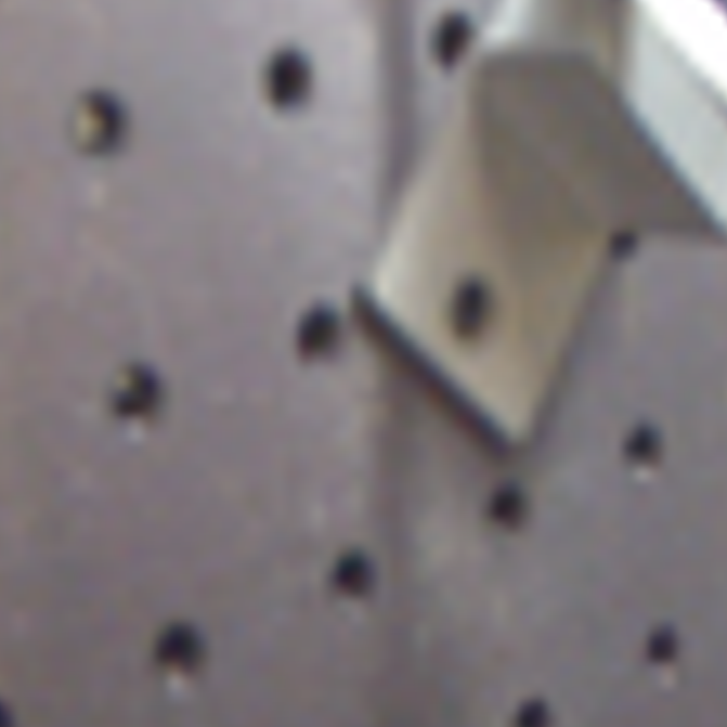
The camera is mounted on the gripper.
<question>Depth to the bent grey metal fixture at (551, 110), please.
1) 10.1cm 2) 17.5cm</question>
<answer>2)</answer>
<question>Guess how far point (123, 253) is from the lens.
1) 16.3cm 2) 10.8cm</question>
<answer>1)</answer>
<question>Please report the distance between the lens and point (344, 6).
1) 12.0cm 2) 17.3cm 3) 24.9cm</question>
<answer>2)</answer>
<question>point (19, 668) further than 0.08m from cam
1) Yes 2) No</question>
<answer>1)</answer>
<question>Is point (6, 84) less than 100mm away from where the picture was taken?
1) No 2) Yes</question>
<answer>1)</answer>
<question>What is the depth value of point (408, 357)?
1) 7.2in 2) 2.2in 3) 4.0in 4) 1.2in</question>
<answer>1)</answer>
